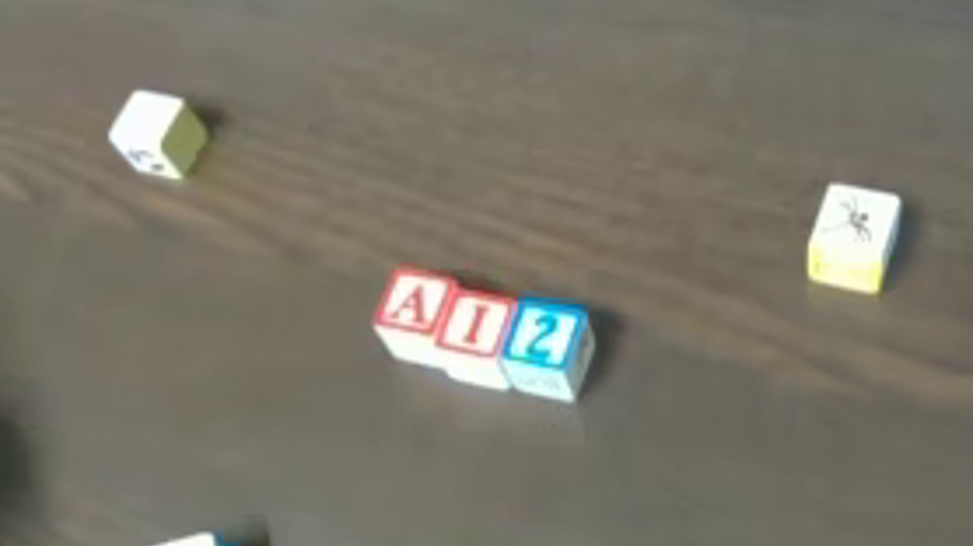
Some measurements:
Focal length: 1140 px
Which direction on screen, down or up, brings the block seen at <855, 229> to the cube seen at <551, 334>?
Down
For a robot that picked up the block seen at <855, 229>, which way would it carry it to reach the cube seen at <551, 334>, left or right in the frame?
Left
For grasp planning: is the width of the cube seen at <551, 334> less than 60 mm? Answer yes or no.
Yes
